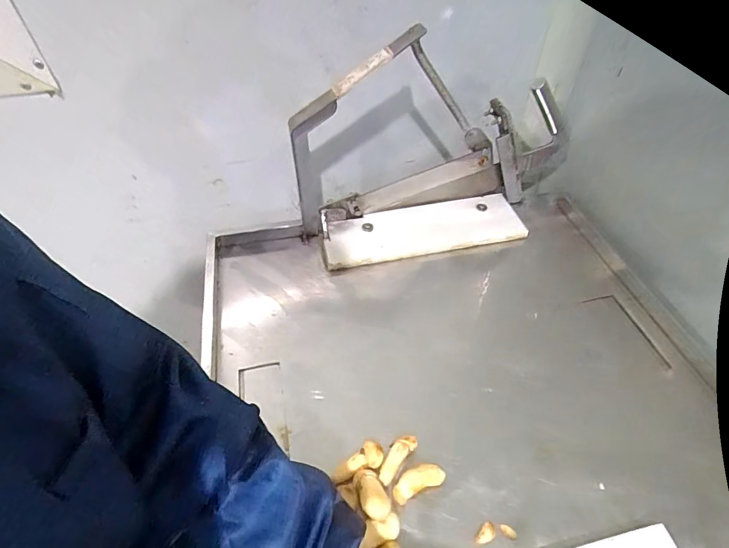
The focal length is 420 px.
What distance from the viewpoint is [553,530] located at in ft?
1.313

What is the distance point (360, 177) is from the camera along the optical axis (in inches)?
29.82

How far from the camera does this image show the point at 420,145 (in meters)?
0.721

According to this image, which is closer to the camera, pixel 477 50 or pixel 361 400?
pixel 361 400

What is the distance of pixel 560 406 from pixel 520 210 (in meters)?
0.352

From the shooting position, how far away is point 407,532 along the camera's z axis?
40.0 cm

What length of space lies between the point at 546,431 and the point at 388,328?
22.1 cm

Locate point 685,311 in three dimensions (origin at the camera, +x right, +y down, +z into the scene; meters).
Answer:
(0.399, 0.047, 0.521)

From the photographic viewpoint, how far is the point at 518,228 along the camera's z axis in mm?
643

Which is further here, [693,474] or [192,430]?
[693,474]

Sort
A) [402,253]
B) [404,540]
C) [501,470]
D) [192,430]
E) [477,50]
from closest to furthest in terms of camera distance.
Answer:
[192,430] → [404,540] → [501,470] → [402,253] → [477,50]

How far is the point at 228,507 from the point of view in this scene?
0.266 metres

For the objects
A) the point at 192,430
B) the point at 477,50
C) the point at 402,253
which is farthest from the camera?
the point at 477,50

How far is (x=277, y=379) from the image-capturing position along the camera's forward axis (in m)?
0.512

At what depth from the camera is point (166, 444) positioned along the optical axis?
23.3cm

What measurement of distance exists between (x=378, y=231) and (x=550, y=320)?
11.01 inches

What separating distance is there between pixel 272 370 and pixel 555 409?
0.339m

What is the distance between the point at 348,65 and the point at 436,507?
544 mm

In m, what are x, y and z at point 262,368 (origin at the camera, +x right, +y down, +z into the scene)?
(-0.127, 0.118, 0.522)

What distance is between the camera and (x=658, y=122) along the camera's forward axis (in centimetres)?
64.2

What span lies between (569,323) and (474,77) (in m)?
0.571

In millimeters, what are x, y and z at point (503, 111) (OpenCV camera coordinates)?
(194, -227, 585)

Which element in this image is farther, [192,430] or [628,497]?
[628,497]
